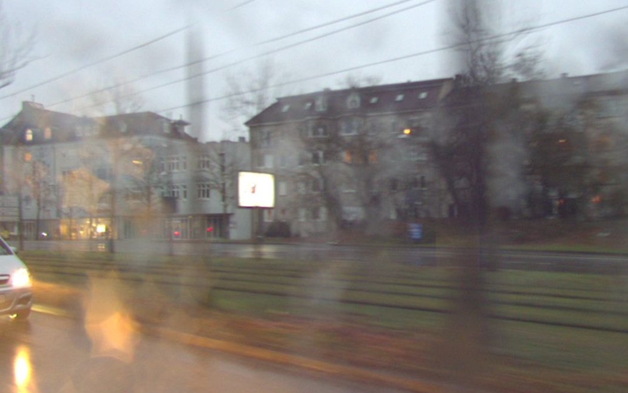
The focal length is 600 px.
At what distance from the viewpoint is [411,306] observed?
383 inches

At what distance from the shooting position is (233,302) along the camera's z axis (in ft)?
35.2

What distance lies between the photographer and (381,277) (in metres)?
15.8

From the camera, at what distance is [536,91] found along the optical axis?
3529 cm

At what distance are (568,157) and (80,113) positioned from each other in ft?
90.4

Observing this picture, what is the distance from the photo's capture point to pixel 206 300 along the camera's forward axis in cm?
1098

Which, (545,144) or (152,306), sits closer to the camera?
(152,306)

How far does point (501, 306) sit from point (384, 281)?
518 centimetres

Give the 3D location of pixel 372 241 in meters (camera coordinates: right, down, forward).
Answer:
(3.68, 2.70, 36.52)

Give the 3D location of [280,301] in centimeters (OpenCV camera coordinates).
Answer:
(-58, 182, 1060)

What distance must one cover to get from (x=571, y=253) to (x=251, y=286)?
17.0 meters

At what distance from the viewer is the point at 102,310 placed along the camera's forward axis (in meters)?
9.64

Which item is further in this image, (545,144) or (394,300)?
(545,144)

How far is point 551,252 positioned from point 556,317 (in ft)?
62.1

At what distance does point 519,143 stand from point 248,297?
110ft

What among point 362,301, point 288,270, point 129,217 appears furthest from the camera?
point 129,217

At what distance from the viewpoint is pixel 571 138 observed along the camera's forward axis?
3162 cm

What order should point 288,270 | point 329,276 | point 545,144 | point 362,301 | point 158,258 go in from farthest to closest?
point 545,144 → point 158,258 → point 288,270 → point 329,276 → point 362,301

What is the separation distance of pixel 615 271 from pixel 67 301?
12.1 m

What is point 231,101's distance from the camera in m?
23.5

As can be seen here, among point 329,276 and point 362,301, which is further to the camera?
point 329,276

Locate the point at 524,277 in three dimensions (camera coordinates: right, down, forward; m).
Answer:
(5.36, 2.00, 14.71)

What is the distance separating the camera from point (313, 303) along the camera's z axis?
1050 centimetres
